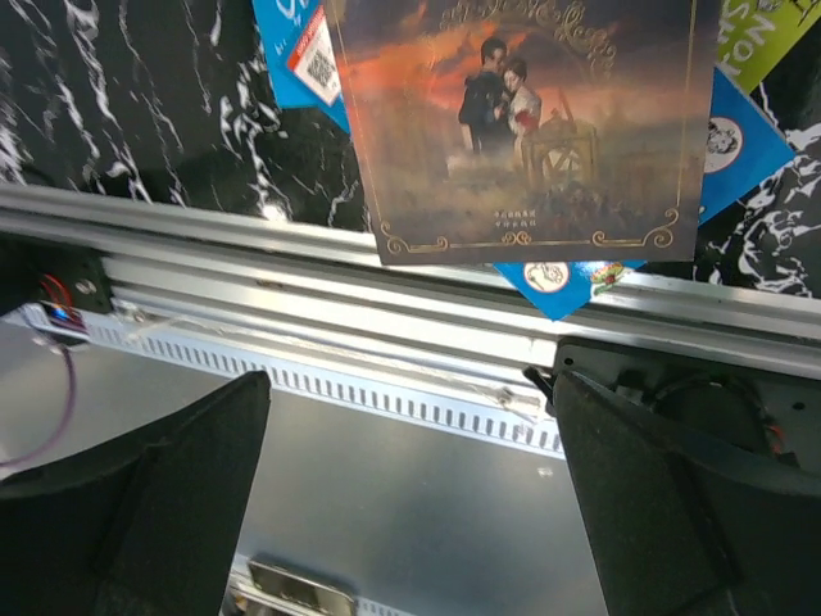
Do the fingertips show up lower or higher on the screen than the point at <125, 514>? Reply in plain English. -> The fingertips are higher in the picture.
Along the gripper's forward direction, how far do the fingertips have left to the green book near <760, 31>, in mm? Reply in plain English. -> Along the gripper's pointing direction, the green book near <760, 31> lies ahead of the fingertips by 130 millimeters.
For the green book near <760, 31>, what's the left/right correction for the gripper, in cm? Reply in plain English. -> With respect to the gripper tips, the lateral displacement of the green book near <760, 31> is 13.9 centimeters to the right.
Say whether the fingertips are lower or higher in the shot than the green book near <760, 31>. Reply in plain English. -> The fingertips are lower in the shot.
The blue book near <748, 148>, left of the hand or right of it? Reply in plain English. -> Aligning the TCP with the blue book near <748, 148> requires a shift to the right.
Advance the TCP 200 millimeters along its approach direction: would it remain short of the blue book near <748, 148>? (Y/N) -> N
